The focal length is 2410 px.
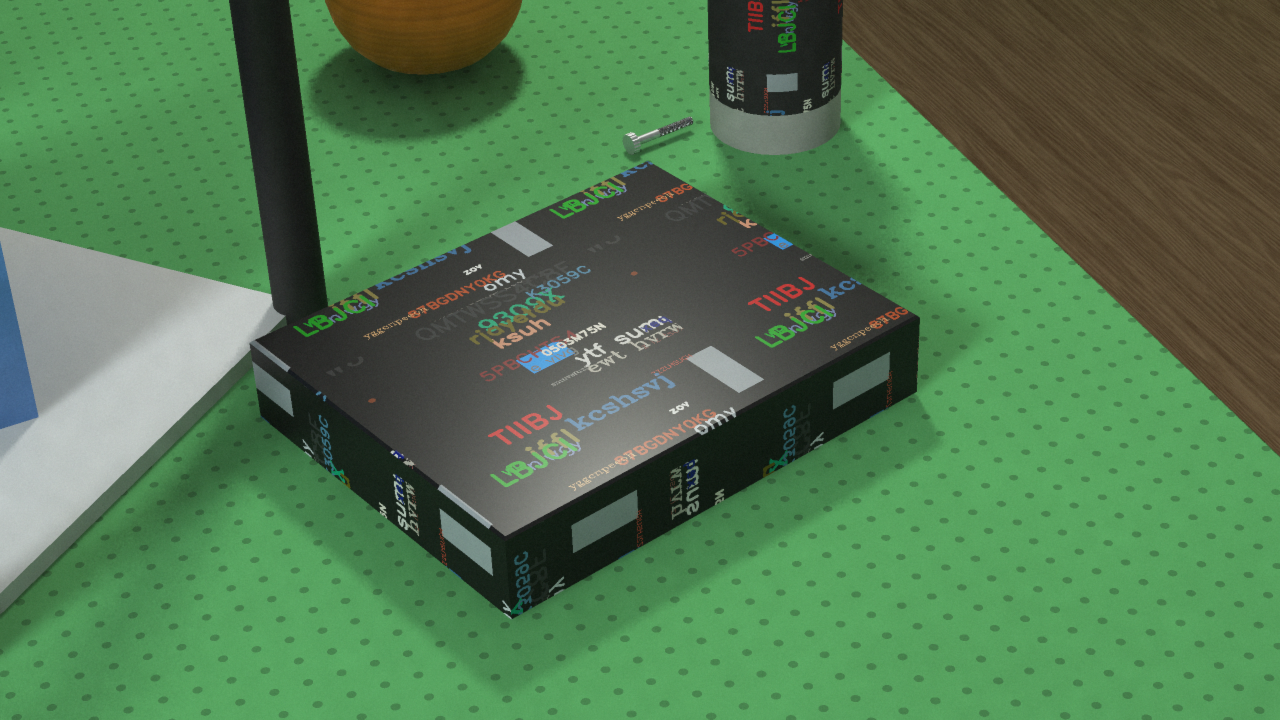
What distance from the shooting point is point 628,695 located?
596 millimetres

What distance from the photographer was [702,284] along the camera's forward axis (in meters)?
0.696

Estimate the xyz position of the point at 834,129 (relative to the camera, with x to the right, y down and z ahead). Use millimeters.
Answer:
(66, -78, 817)

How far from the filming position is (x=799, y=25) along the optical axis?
0.782 metres

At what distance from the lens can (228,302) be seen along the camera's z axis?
2.412 feet

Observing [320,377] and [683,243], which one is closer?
[320,377]

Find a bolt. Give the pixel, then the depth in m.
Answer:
(636,141), 0.808 m

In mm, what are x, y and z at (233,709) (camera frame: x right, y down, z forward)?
(-101, 87, 596)

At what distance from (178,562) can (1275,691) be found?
28.5cm

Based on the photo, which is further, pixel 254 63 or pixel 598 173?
pixel 598 173

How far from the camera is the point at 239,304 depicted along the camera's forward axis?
734 millimetres

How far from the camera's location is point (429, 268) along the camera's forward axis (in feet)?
2.320

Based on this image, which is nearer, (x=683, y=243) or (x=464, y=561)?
(x=464, y=561)

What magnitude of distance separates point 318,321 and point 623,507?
0.115m

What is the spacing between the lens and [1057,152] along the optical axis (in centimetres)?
201.0

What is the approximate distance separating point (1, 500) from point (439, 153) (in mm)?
220

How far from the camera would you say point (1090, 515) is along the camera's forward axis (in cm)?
64.7

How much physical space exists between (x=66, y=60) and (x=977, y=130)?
1268mm
